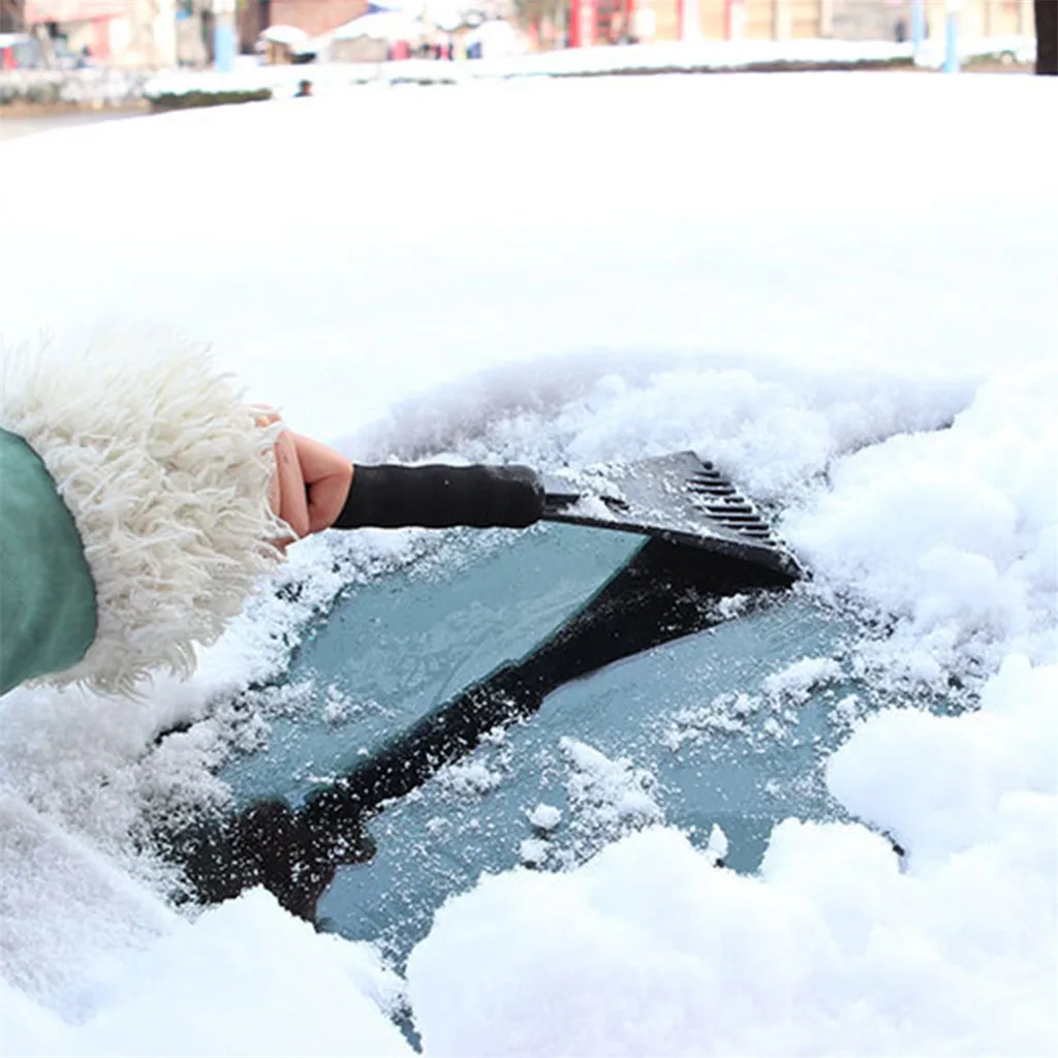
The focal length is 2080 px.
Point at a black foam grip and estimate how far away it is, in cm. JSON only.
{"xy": [442, 497], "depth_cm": 98.4}
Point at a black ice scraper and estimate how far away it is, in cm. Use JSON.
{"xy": [576, 499], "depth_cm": 106.0}
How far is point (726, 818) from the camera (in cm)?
92.8
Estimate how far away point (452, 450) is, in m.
1.202
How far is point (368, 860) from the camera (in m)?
0.915
